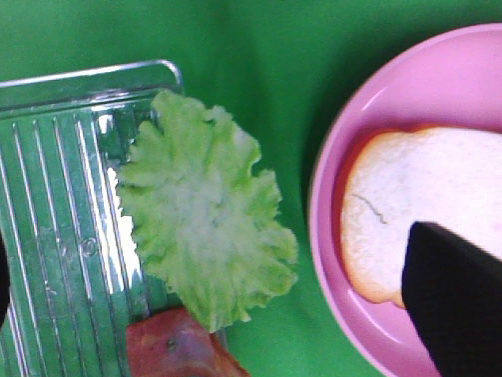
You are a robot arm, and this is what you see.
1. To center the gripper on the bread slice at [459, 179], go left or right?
The bread slice at [459, 179]? right.
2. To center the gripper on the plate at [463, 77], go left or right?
The plate at [463, 77]? right.
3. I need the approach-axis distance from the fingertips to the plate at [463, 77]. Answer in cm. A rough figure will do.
Something like 17 cm.
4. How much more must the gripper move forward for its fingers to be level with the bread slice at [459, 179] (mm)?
135 mm more.
